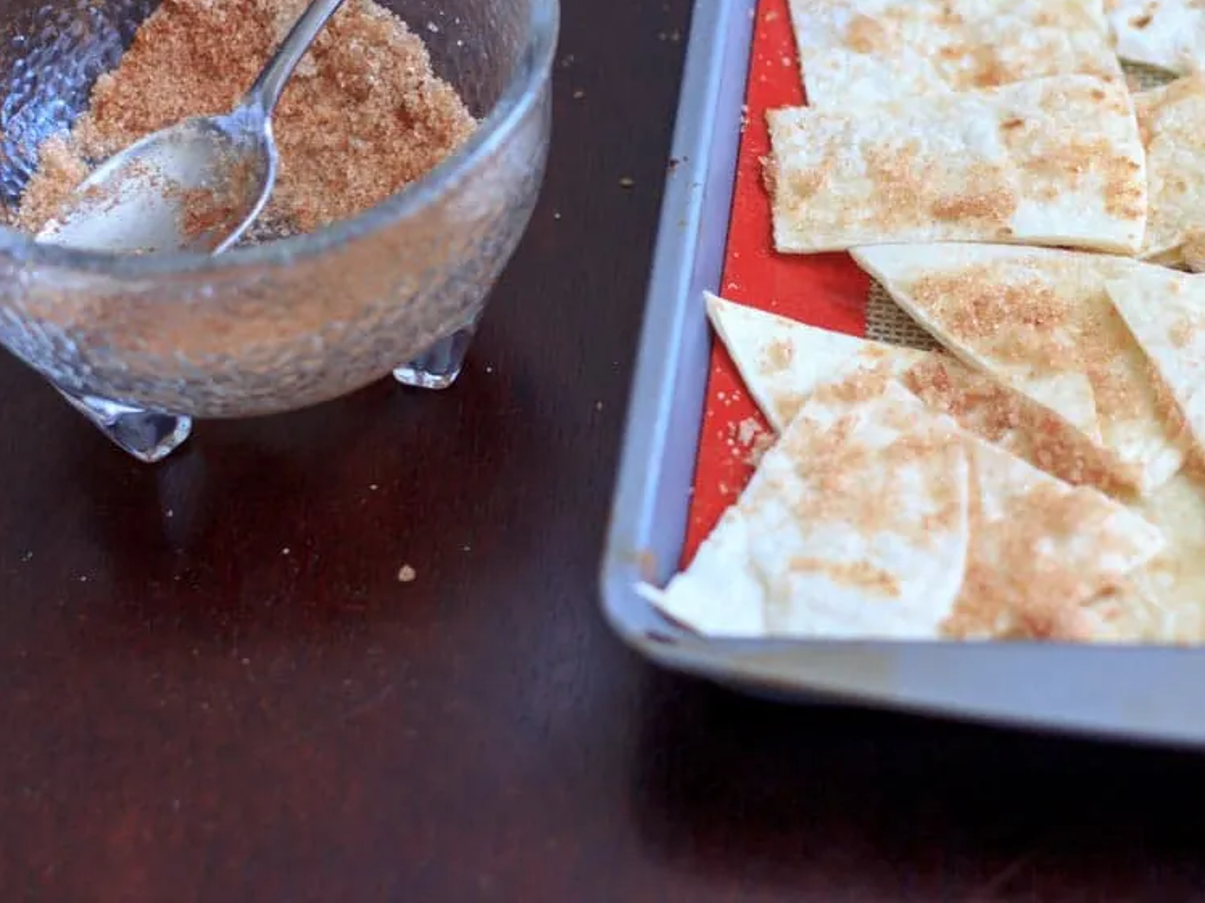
Estimate how far from the lens the spoon bowl at column 176, row 189 is. Use m. Return JSON.
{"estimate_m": 0.490}
does the camera sit more than 0.3 m from the brown spice powder at column 316, row 116
Return JSON.
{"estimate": true}
How far is the spoon bowl at column 176, row 189 away from the brown spice powder at column 316, row 116 (m)? Return JSON.
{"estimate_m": 0.028}
